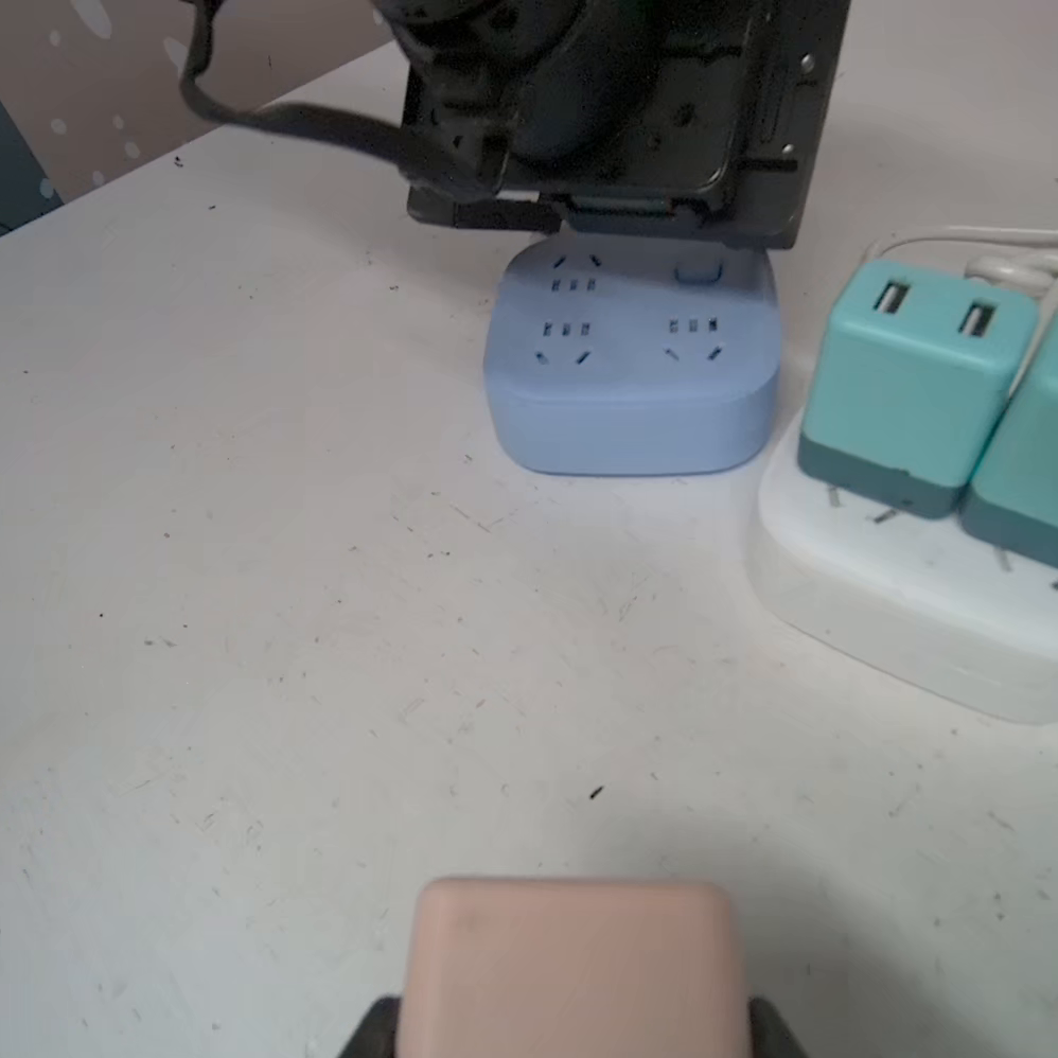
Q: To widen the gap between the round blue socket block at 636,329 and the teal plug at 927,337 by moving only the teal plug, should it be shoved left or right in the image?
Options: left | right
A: right
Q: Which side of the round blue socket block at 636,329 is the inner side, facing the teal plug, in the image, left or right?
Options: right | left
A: right
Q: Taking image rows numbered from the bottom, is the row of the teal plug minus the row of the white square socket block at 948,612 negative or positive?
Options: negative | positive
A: positive
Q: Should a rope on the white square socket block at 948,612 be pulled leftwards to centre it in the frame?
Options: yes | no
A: yes
